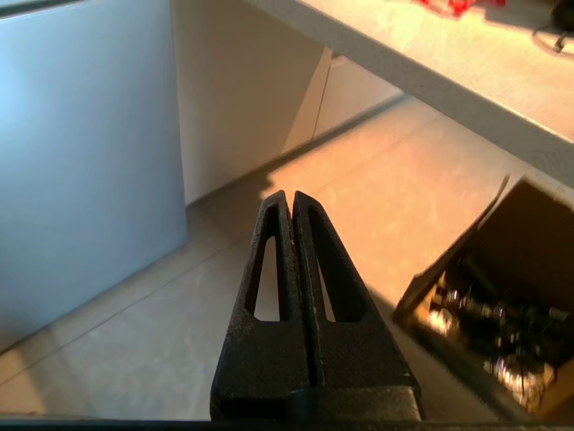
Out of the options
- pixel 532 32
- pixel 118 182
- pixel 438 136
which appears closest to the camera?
pixel 532 32

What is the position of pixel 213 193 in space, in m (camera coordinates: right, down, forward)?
(-0.267, -0.081, 1.347)

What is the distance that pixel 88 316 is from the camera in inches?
40.10

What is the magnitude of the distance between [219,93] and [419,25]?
0.569 metres

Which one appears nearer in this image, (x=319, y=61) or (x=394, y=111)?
(x=319, y=61)

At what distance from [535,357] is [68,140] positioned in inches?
50.83

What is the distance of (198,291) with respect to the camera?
111.3 cm

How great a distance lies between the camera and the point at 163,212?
1.009m

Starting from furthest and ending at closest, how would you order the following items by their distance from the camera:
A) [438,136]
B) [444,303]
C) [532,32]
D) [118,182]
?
[438,136] > [444,303] > [118,182] > [532,32]

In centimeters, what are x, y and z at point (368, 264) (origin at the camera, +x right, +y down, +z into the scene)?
(25.5, 15.7, 125.7)

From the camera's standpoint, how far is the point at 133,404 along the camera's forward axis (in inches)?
35.42

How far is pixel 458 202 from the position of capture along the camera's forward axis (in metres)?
1.492

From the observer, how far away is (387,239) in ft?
4.373

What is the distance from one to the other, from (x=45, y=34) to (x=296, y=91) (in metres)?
0.777

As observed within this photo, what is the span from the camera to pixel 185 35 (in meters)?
0.793

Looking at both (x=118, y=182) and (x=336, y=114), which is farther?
(x=336, y=114)

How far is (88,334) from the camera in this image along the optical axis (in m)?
0.988

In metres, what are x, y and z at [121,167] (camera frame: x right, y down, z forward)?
(-0.365, -0.105, 0.815)

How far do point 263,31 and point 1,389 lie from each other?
1095mm

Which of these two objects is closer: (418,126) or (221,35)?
(221,35)

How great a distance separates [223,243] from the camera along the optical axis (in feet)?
4.045

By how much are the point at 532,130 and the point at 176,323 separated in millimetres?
923

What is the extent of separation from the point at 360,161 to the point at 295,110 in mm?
411
